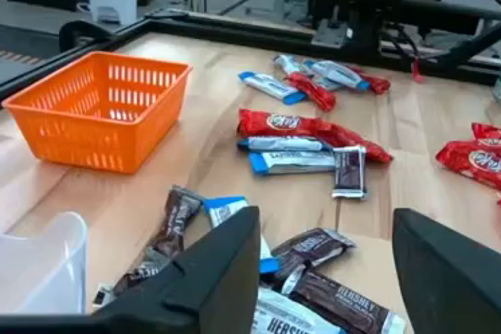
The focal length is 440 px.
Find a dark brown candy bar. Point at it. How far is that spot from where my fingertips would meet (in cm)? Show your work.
Where the fingertips would meet: pixel (328, 226), depth ≈ 11.0 cm
Dark brown candy bar: pixel (352, 311), depth ≈ 26.3 cm
Forward = object depth - fingertip depth = 26.3 - 11.0 = 15.3 cm
Right of the fingertips ≈ 2.9 cm
Down from the fingertips ≈ 7.9 cm
Total distance = √(forward² + right² + down²) = √(15.3² + 2.9² + 7.9²) = 17.5 cm
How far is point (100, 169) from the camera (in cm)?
37.8
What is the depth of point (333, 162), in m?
0.417
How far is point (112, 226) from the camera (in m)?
0.319
